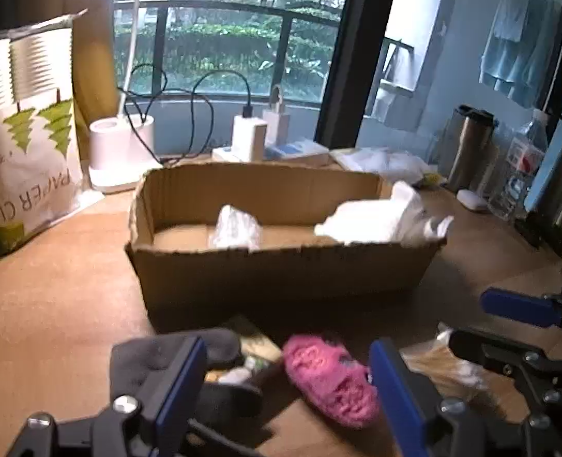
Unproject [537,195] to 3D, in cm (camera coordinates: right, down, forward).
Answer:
(85.2, -13.8, 80.1)

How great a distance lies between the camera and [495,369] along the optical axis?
11.8cm

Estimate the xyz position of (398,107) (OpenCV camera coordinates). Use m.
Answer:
(0.852, -0.903, 2.101)

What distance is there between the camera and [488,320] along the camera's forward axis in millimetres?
276

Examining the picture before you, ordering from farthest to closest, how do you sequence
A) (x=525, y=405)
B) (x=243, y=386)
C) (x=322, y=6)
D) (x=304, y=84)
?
(x=304, y=84) > (x=322, y=6) > (x=525, y=405) > (x=243, y=386)

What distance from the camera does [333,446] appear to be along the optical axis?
0.161 m

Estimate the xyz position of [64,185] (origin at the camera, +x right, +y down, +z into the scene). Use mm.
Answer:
(-234, -54, 285)

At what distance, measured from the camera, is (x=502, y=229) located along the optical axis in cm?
46.7

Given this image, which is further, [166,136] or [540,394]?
[166,136]

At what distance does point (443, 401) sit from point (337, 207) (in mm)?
297

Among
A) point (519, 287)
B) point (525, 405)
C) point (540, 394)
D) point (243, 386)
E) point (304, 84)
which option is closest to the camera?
point (540, 394)

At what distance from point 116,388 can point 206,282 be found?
0.096 meters

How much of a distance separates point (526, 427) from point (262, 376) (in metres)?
0.154

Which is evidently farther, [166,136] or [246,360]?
[166,136]

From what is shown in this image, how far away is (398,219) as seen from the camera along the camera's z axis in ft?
0.814

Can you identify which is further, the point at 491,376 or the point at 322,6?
the point at 322,6

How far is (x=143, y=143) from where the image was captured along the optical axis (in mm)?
365

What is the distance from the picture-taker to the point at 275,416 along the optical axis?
0.175m

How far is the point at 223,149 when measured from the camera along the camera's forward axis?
1.490ft

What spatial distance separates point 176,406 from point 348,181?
0.309 meters

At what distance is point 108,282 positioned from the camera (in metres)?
0.241

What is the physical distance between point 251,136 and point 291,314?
0.819 ft

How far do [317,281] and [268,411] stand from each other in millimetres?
107
